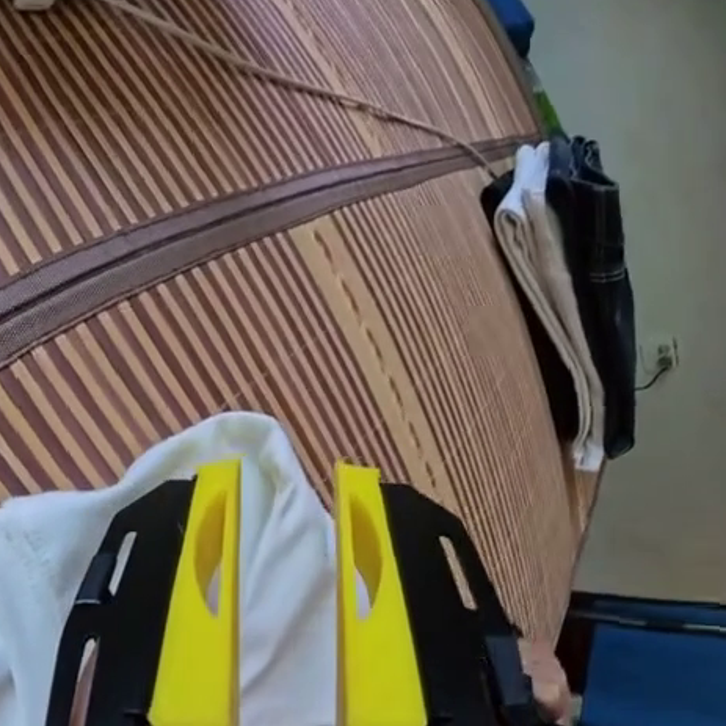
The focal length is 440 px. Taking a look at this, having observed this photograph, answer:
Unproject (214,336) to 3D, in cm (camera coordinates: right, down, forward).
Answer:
(-10.5, -2.2, 30.7)

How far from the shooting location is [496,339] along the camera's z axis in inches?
27.82

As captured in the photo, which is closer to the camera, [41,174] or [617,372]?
[41,174]

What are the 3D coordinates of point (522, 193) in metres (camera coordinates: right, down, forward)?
(0.274, -0.292, 0.727)

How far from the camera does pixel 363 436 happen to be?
0.41 metres

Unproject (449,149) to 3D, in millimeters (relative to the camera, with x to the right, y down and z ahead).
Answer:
(158, -372, 744)

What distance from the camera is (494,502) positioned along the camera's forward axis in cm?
62.7

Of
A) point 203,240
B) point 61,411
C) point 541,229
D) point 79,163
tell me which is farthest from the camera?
point 541,229

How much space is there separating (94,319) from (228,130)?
0.748 feet

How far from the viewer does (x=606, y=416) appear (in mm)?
878

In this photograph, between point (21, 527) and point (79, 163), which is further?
point (79, 163)

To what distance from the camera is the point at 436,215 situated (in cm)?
62.8

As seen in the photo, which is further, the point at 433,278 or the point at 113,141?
the point at 433,278

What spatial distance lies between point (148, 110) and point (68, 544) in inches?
13.03

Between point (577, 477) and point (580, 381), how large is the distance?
1.199 feet

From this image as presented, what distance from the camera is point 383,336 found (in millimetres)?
466

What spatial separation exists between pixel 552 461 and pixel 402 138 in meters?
0.67

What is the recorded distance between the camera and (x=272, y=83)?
1.400ft

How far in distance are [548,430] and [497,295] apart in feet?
1.03

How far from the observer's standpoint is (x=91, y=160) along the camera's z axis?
265 mm

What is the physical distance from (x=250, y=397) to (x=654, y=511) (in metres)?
2.47

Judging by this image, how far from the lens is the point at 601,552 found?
2273 mm

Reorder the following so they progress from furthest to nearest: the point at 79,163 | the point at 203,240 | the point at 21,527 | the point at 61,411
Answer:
the point at 203,240 → the point at 79,163 → the point at 61,411 → the point at 21,527
